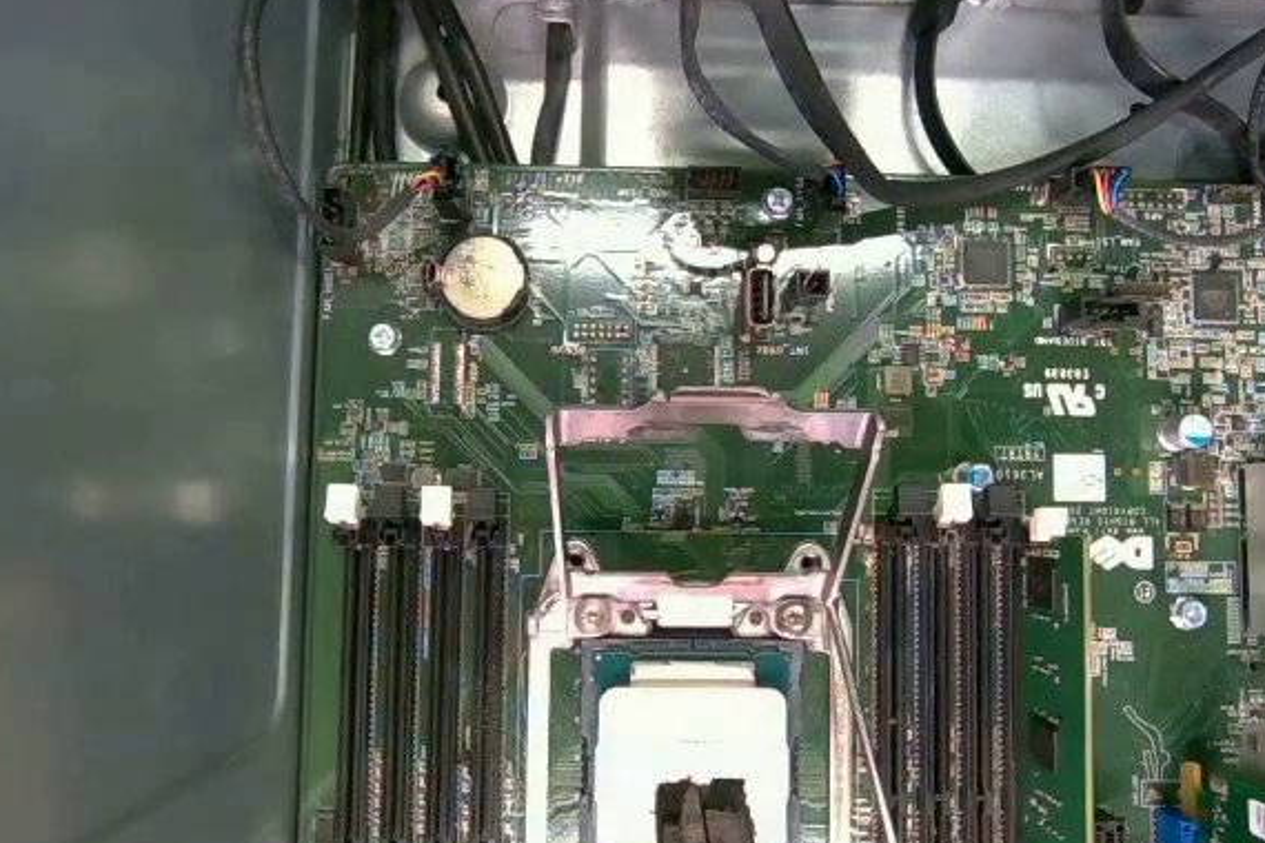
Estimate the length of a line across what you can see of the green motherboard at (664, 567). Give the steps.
True size ≈ 22.5 cm
Endpoints: (310, 560), (1246, 579)
Size in the image = √((1246 - 310)² + (579 - 560)²) = 936 px
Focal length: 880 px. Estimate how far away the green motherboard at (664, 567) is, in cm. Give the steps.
Distance = focal length · true size / size in the image = 880 · 22.5 / 936 = 21.2 cm
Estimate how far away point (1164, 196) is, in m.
0.219
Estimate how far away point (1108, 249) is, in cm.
21.8
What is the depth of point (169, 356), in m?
0.148
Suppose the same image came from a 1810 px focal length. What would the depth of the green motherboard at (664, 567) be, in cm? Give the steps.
Distance = focal length · true size / size in the image = 1810 · 22.5 / 936 = 43.5 cm
